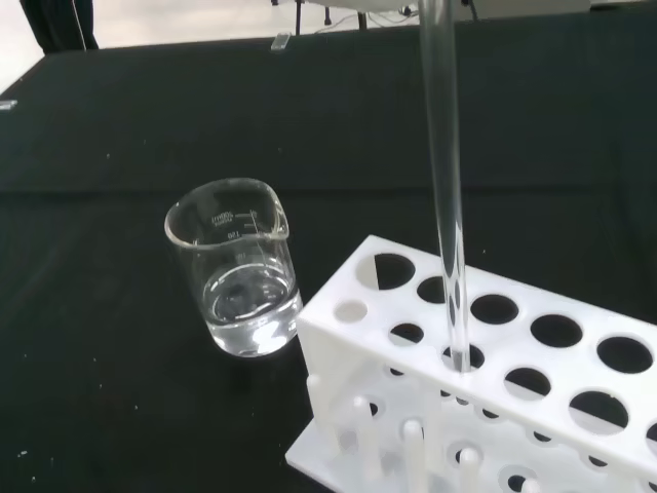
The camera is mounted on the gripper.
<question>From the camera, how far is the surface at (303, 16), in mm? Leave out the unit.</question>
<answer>2888</answer>
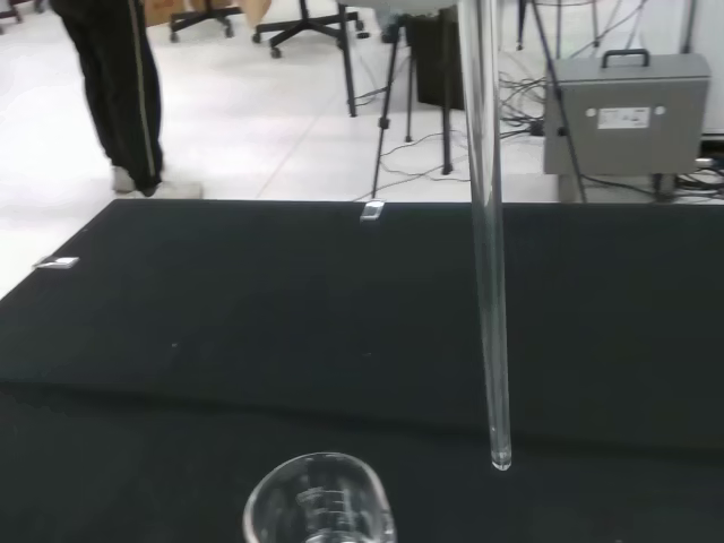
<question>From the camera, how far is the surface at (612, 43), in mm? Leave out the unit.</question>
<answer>2771</answer>
